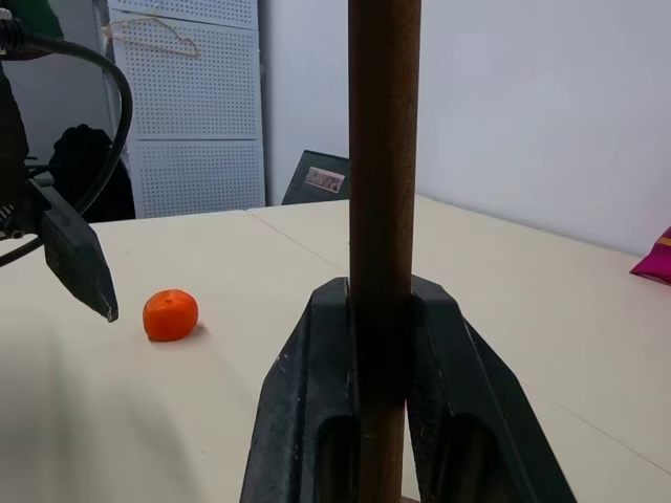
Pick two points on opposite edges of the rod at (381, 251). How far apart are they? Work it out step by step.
Actual size: about 1.1 cm
Opposite edges: (350, 251), (411, 251)
Size in the image = 411 - 350 = 61 px
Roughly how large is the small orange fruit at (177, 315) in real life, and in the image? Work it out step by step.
Actual size: about 4.0 cm
Opposite edges: (143, 315), (197, 315)
Size in the image = 197 - 143 = 54 px
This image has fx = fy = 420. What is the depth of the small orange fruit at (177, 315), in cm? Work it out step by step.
Distance = focal length * actual size / size in the image = 420 * 4.0 / 54 = 31.1 cm
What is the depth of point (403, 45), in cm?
6.7
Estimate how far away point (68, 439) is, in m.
0.219
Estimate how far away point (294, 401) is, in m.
0.062
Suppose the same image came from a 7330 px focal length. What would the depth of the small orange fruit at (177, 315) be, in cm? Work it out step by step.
Distance = focal length * actual size / size in the image = 7330 * 4.0 / 54 = 543.0 cm
